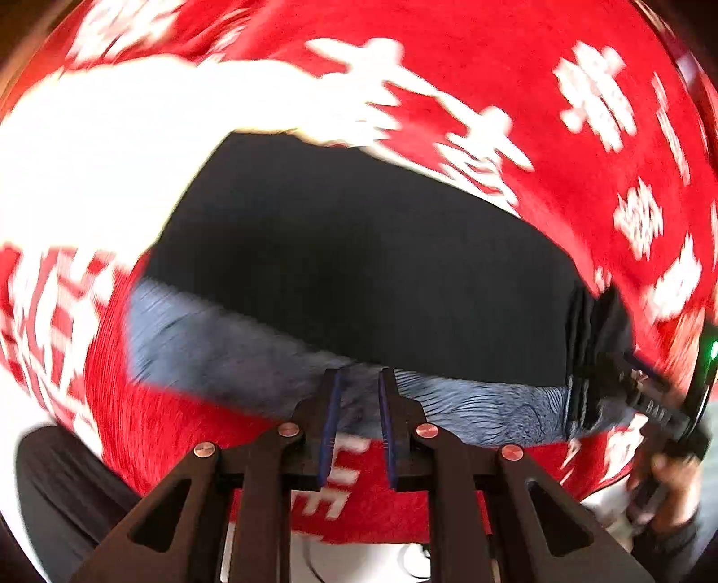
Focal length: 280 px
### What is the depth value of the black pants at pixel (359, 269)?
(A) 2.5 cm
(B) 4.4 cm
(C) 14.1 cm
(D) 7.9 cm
C

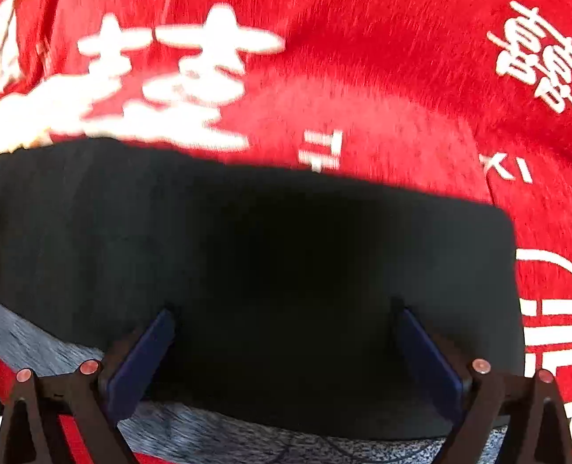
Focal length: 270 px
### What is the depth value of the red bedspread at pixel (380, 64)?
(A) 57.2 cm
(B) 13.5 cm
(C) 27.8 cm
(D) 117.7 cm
C

